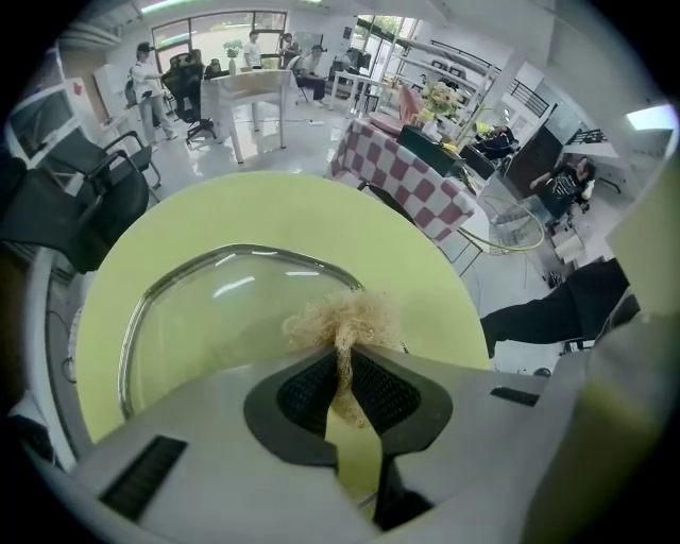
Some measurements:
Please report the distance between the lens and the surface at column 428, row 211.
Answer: 58.3 centimetres
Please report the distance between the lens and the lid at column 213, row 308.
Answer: 12.5 centimetres
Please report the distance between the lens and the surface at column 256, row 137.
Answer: 149.4 centimetres
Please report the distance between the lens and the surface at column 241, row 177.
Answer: 19.8 centimetres
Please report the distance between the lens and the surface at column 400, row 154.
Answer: 52.8 centimetres
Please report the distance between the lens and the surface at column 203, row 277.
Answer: 13.2 centimetres
